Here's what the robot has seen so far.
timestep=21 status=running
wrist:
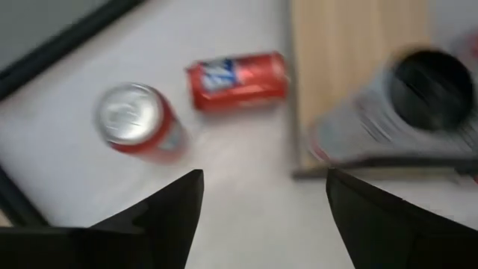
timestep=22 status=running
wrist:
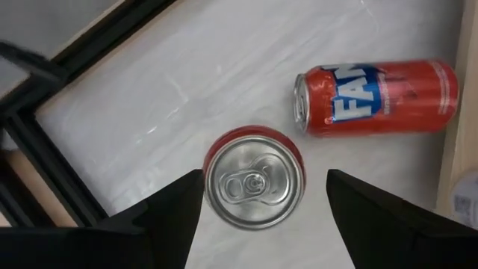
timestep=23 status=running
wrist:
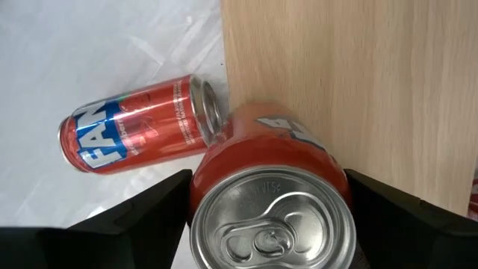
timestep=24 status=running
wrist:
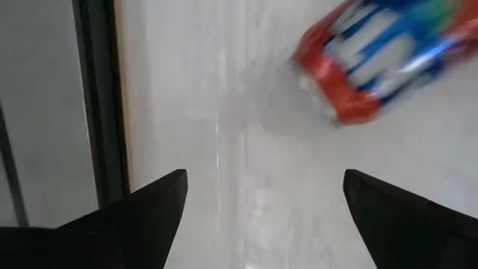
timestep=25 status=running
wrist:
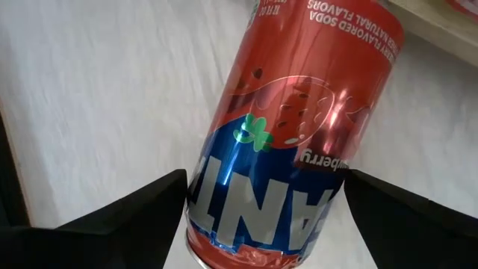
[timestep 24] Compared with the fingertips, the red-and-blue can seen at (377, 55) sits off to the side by 2 inches right.
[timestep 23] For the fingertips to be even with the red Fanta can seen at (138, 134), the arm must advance 3 inches.
